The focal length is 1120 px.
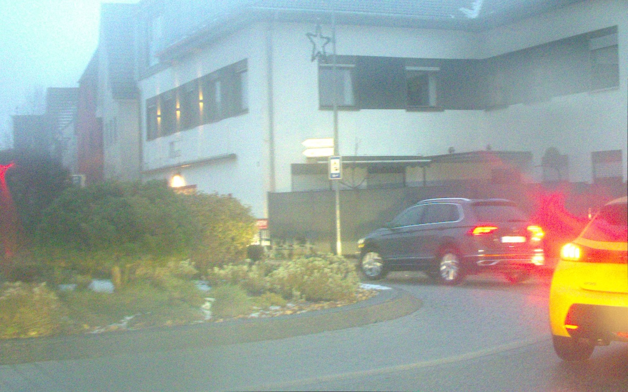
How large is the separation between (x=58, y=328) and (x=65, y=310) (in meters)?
0.17

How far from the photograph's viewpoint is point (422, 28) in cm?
3625

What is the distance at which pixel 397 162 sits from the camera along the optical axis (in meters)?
34.9

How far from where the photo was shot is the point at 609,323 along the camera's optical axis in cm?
841

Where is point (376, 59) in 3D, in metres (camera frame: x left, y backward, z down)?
(-2.07, -35.77, -4.21)

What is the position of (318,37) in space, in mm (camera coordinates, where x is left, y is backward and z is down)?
(-201, -34979, -4794)

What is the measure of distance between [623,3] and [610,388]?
953 inches

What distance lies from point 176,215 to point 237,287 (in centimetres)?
109

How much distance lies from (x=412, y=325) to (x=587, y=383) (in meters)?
3.64

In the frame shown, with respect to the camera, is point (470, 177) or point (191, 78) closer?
point (470, 177)

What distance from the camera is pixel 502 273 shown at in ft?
68.0

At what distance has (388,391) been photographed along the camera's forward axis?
26.7 ft

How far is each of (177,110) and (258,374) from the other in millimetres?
36654

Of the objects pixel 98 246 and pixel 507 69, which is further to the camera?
pixel 507 69

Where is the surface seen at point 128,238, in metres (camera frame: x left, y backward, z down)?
(1.83, -11.22, 0.46)

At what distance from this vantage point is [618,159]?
103 feet

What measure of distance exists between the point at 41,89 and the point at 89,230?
164 feet

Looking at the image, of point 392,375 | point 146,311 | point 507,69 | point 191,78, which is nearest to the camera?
point 392,375

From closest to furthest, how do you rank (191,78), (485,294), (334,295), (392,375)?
1. (392,375)
2. (334,295)
3. (485,294)
4. (191,78)

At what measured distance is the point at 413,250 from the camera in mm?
22349

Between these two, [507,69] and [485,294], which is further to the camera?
[507,69]

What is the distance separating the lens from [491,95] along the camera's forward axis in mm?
37214

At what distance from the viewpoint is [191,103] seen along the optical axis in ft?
138
